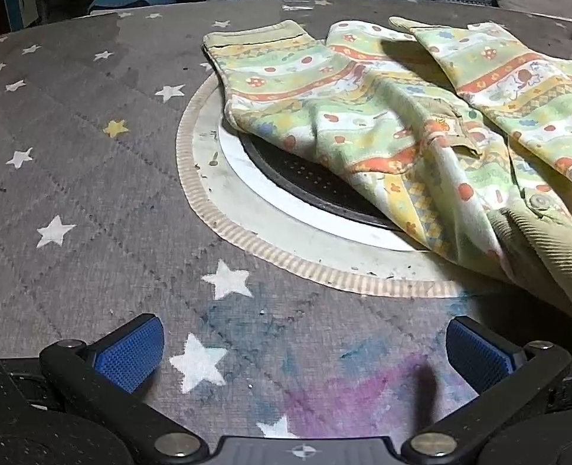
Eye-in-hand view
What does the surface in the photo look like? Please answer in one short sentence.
It is a grey, quilted-looking surface with a star pattern and some coloured stains.
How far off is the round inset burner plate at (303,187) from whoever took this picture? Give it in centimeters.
around 25.4 centimeters
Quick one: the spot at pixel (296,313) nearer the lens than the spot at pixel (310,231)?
yes
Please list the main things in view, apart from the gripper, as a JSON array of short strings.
["multicoloured patterned cloth item", "round dark perforated piece with a pale ring", "grey star-print surface"]
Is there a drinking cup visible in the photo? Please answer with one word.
No
